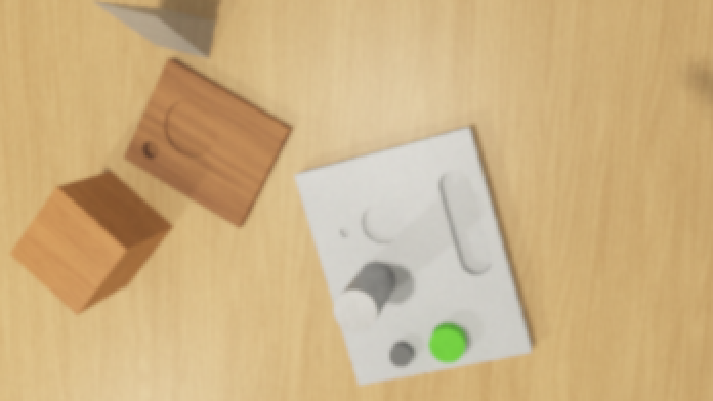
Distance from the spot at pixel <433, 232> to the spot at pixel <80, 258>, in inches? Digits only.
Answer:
9.4
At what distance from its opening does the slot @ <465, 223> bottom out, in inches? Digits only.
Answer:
0.3
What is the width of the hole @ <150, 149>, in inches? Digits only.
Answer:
0.5
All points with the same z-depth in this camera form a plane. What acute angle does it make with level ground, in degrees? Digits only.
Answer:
19
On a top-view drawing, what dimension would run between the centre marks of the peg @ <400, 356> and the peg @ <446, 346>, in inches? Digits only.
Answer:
1.4
